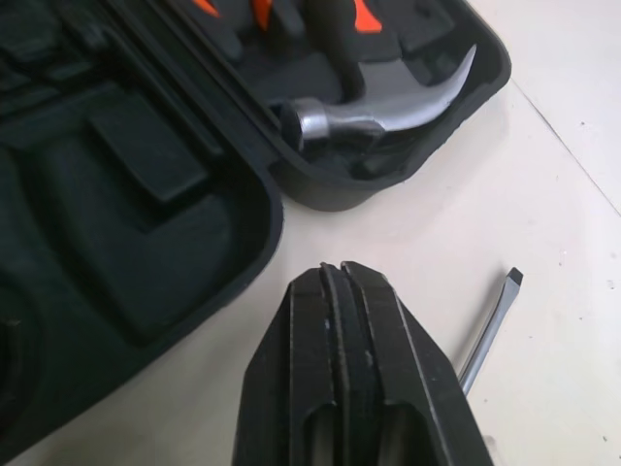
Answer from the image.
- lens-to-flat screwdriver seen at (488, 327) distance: 16.3 cm
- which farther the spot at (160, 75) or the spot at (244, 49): The spot at (244, 49)
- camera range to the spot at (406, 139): 16.6 cm
